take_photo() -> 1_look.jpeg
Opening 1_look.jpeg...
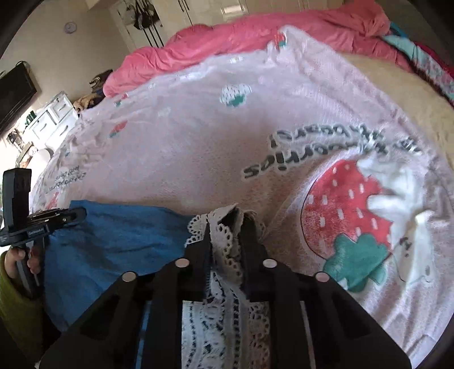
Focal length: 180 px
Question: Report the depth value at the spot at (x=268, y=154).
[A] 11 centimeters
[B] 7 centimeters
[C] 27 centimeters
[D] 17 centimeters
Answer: D

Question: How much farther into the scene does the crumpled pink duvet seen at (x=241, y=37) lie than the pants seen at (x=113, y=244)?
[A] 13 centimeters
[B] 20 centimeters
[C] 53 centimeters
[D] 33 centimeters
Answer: D

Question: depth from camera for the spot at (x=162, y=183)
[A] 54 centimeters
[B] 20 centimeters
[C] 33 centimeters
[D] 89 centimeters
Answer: B

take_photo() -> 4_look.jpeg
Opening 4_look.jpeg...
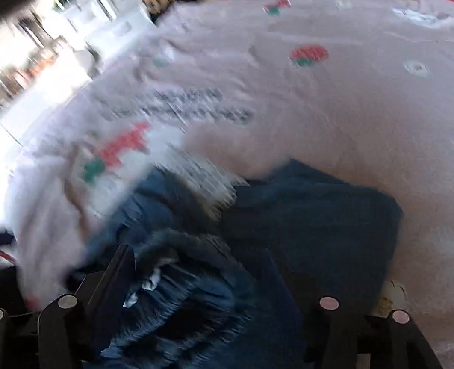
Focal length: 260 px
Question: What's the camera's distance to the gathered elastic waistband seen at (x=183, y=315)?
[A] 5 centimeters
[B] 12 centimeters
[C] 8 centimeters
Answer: B

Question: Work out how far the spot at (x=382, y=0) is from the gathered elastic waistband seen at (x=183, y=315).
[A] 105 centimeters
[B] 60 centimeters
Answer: B

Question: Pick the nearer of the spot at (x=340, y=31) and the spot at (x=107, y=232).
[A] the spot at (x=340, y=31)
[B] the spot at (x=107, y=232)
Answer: B

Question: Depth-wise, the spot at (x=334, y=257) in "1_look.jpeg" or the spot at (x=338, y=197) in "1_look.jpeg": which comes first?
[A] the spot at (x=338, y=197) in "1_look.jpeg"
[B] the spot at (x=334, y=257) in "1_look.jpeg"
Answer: B

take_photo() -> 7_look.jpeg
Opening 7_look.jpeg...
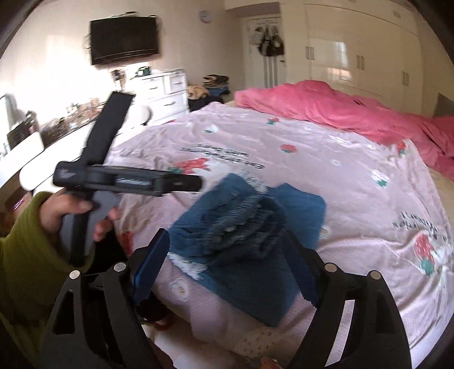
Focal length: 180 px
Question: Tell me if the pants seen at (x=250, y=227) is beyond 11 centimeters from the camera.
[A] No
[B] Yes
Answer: B

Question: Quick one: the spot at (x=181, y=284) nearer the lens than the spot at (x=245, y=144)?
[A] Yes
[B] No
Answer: A

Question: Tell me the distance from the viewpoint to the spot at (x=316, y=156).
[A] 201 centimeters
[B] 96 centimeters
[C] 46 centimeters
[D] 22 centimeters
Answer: C

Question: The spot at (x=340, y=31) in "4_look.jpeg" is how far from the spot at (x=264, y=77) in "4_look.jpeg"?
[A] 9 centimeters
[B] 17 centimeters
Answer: B

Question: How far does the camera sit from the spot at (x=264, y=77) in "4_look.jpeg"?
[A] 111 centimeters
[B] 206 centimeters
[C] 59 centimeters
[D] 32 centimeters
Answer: D

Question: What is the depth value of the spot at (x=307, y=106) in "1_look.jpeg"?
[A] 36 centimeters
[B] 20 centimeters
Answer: B

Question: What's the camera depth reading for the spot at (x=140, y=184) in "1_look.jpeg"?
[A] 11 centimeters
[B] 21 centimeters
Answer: B

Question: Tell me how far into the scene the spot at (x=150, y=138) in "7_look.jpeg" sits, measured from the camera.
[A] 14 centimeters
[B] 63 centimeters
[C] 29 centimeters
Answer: B

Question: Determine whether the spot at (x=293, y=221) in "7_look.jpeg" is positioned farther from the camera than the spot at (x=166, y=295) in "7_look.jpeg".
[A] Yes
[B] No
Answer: A

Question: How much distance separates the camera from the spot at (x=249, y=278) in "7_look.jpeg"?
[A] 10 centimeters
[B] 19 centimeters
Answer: B

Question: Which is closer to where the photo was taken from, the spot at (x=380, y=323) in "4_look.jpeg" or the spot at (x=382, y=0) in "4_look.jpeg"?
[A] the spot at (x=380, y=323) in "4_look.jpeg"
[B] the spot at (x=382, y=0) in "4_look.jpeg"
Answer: A

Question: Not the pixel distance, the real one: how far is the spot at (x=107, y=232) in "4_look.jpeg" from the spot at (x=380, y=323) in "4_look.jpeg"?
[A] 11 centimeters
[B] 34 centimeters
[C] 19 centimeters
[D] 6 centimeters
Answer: C

